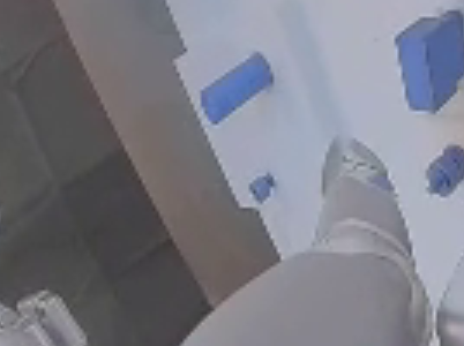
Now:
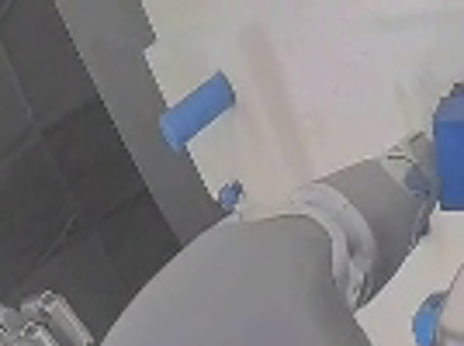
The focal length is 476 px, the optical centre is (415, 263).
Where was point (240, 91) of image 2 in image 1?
[277, 66]
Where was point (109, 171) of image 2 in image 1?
[126, 229]
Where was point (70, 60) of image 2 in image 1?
[87, 119]
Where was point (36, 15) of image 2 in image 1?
[53, 74]
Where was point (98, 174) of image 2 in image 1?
[116, 233]
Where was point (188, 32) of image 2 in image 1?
[222, 29]
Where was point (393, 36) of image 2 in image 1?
out of view
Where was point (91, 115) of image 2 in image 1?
[108, 174]
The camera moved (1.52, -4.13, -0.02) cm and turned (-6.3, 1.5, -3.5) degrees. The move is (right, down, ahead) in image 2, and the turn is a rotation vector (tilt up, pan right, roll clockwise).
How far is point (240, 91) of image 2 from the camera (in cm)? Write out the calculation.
In image 1: (277, 66)
Lens distortion: too large to triangulate
Depth ≈ 21.7 cm
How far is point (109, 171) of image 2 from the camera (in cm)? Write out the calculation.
In image 1: (126, 229)
Lens distortion: too large to triangulate
Depth ≈ 96.2 cm
